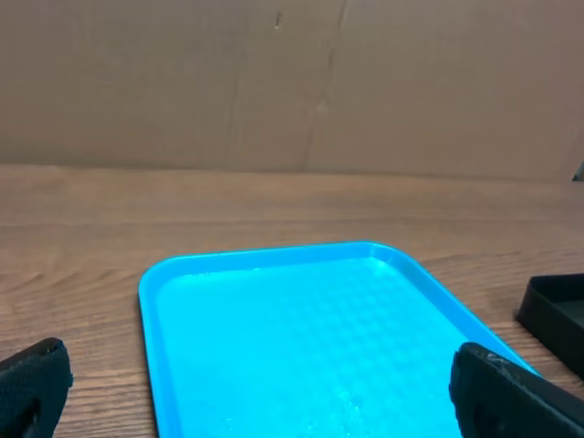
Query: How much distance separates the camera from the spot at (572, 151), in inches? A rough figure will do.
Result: 35in
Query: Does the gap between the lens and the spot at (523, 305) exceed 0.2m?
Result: yep
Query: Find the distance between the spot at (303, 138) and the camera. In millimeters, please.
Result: 657mm
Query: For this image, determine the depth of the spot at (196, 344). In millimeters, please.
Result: 307mm
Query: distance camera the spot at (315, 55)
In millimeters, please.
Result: 588mm
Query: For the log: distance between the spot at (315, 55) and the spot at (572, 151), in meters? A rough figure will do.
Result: 0.65m
